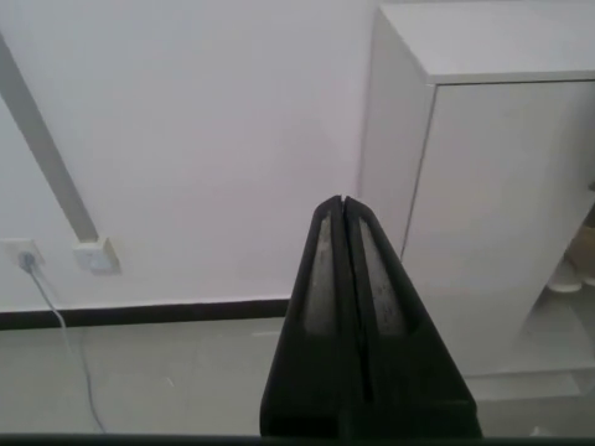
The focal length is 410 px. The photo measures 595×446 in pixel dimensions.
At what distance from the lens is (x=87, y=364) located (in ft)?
3.271

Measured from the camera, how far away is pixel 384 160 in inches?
22.98

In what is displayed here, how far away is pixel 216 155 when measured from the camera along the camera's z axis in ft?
2.444

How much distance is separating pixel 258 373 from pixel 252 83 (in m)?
0.659

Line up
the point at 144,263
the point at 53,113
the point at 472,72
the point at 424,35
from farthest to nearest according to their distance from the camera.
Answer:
the point at 144,263, the point at 53,113, the point at 424,35, the point at 472,72

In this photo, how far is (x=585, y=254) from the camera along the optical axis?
29.46 inches

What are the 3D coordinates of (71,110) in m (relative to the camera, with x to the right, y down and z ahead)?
(-0.368, -0.183, 0.678)

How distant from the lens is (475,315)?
0.664 metres

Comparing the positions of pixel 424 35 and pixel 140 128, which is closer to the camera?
pixel 424 35

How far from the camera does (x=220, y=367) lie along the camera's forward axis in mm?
983

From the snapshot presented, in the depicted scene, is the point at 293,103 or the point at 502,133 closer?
the point at 502,133

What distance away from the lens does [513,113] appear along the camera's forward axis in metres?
0.406

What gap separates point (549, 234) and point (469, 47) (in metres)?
0.283

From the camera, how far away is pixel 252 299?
40.32 inches

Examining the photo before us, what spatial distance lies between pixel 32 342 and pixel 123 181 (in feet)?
1.883

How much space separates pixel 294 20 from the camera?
60.0 cm

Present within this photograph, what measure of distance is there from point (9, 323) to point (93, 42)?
31.48 inches

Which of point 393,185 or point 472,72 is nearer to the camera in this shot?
point 472,72

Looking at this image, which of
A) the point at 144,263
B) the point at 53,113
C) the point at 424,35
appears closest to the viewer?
the point at 424,35

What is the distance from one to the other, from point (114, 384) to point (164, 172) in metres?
0.546

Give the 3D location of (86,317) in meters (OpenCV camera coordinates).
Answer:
(-0.529, 0.239, 1.038)

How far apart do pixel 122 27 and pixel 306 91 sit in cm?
28.6

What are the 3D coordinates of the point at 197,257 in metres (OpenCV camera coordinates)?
(-0.220, 0.076, 0.917)
